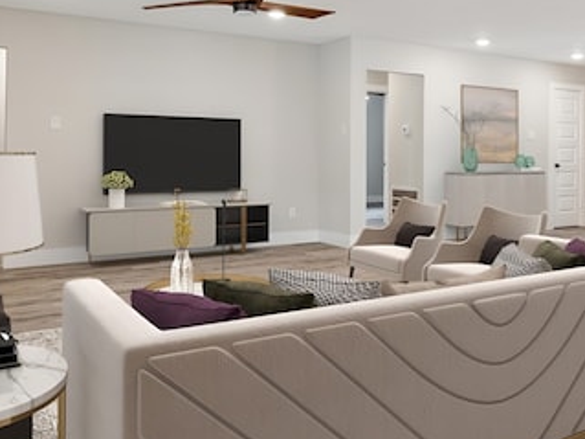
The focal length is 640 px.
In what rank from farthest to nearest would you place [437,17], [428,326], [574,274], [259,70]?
[259,70] > [437,17] > [574,274] > [428,326]

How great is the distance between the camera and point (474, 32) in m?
6.98

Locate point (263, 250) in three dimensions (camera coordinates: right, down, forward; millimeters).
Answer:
(-306, 351, 7685)

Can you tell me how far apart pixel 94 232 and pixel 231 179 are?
1657 mm

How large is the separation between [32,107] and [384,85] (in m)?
4.86

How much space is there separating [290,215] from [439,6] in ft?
11.0

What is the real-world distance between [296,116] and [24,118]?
294 cm

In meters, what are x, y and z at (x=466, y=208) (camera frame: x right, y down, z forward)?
(2.27, -0.14, 8.08)

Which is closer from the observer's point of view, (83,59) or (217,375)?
(217,375)

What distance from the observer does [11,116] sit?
673cm

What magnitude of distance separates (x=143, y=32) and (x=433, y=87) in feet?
11.6

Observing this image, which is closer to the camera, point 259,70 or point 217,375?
point 217,375

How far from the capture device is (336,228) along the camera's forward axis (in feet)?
26.1

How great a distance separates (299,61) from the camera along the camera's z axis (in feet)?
26.3

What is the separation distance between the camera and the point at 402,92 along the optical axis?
8.69 m

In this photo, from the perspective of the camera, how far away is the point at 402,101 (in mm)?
8700

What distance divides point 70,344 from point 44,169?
5031 millimetres

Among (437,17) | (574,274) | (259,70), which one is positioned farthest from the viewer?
(259,70)

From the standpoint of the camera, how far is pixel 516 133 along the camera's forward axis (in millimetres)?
8757

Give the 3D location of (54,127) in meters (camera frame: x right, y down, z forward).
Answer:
(-2.35, -0.95, 6.93)

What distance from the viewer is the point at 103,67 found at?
23.2 feet

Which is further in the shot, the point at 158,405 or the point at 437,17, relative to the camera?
the point at 437,17

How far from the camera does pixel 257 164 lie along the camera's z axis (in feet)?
25.9
